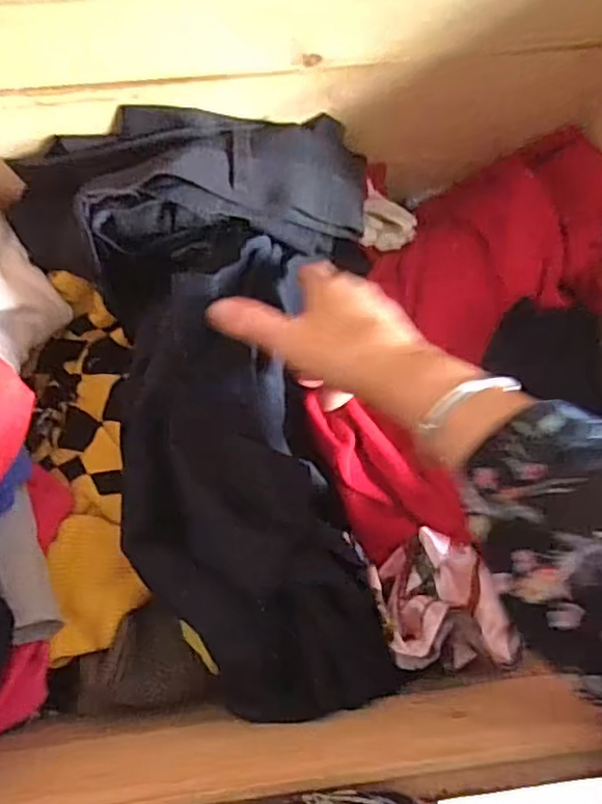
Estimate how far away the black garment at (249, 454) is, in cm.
43.8
